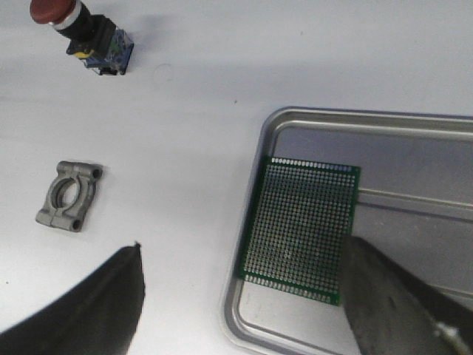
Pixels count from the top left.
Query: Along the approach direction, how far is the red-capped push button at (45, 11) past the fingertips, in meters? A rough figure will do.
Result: About 0.19 meters
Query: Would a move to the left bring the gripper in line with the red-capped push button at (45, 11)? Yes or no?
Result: Yes
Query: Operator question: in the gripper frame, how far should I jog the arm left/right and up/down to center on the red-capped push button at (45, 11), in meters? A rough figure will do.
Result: 0.14 meters left, then 0.08 meters up
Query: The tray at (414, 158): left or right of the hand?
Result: Right
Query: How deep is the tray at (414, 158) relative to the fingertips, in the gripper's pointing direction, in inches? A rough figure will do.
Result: About 4 inches
